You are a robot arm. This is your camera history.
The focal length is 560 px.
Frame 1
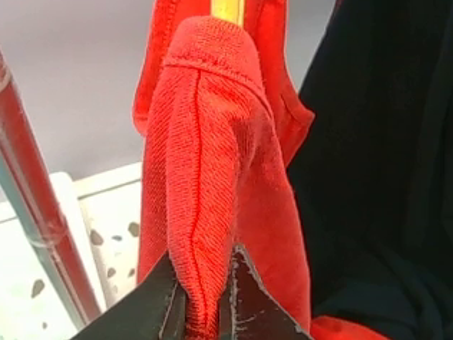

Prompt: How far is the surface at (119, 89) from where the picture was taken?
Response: 0.556m.

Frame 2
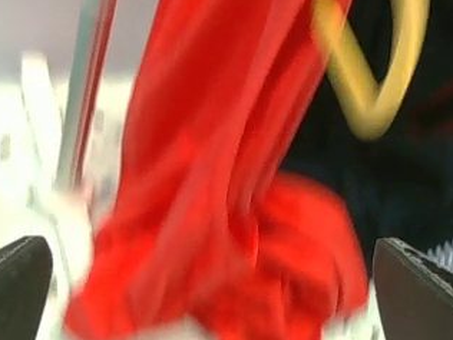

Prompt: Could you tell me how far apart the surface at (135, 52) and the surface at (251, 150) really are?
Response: 0.417m.

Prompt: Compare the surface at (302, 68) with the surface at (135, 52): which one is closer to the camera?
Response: The surface at (302, 68).

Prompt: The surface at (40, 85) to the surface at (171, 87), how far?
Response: 0.276m.

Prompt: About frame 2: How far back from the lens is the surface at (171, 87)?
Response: 0.422m.

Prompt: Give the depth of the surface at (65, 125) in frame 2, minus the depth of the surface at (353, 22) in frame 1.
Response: 0.090m.

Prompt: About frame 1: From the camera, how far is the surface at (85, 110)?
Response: 0.563m.

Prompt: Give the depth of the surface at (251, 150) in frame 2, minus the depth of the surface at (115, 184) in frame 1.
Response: -0.262m.

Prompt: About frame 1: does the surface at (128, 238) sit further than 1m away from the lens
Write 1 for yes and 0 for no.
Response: 0

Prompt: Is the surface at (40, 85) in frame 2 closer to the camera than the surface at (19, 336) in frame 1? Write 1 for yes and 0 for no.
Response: 0

